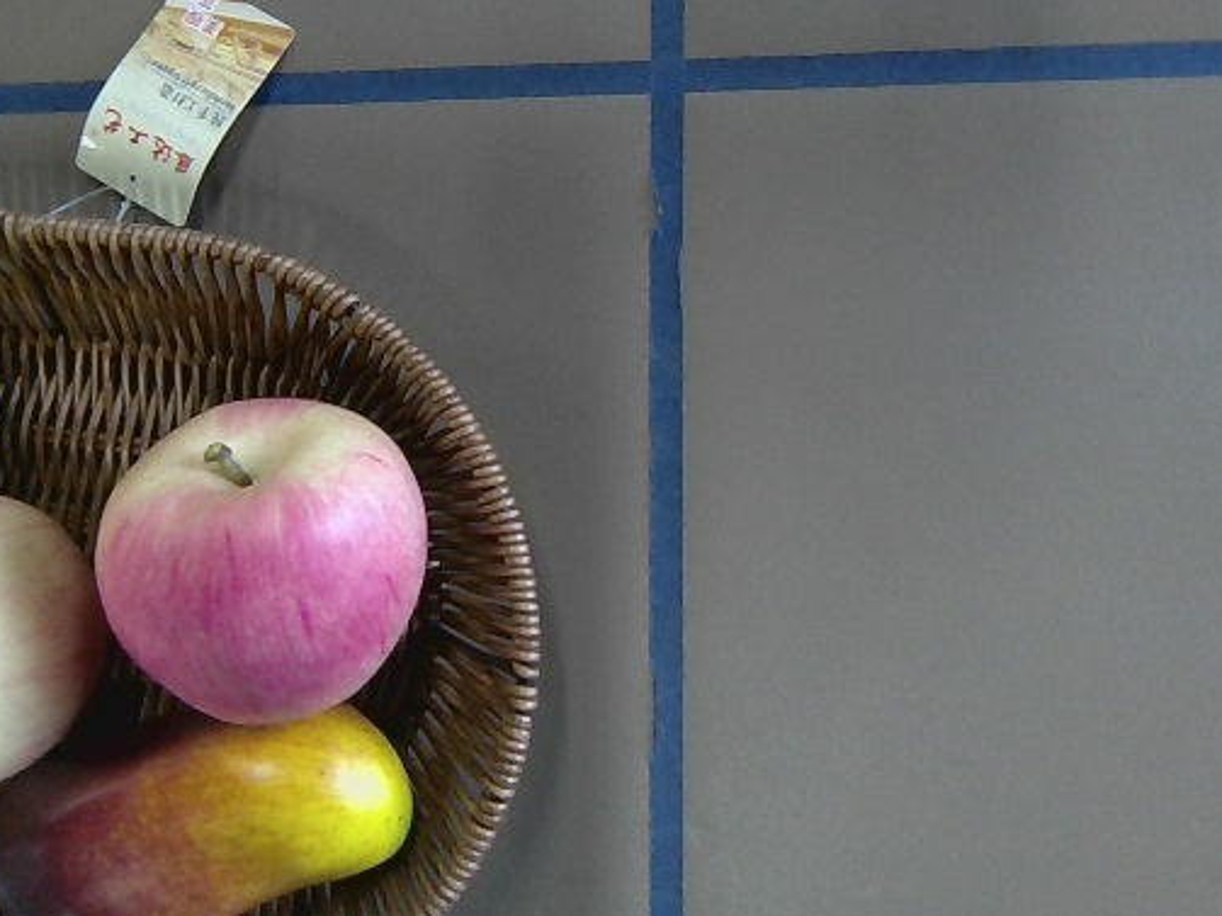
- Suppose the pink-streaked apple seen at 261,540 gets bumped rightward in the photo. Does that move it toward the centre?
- yes
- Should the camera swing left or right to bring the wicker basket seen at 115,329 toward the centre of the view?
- left
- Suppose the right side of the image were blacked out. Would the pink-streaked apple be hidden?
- no
